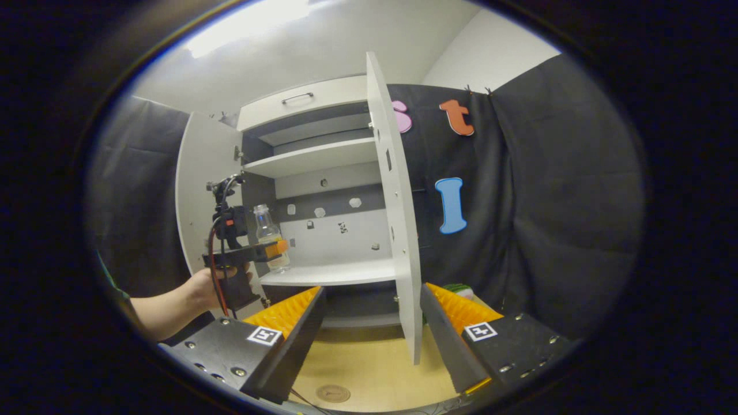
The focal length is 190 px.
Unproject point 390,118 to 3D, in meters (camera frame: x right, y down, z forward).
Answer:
(0.031, -0.160, 0.245)

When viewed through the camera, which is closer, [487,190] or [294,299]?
[294,299]

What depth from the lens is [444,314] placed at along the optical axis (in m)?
0.090

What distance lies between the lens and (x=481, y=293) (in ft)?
3.050

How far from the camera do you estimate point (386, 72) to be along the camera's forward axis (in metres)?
1.870

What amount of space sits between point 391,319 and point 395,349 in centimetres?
14.5

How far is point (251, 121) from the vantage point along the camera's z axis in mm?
486

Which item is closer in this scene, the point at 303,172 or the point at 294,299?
the point at 294,299

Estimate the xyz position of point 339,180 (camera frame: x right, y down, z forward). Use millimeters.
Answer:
(-133, -158, 789)

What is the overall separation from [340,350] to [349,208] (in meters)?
0.680

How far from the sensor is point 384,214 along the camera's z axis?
0.790m

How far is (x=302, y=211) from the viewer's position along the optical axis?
79.8 centimetres

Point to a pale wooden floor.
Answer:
(369, 369)

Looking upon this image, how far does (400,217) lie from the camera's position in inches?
11.04

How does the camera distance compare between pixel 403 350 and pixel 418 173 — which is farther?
pixel 418 173

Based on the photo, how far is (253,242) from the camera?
21.76 inches

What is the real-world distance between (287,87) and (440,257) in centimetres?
112.9

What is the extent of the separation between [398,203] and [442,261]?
0.778m

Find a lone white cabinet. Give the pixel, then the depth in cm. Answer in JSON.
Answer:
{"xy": [323, 167], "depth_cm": 74.2}
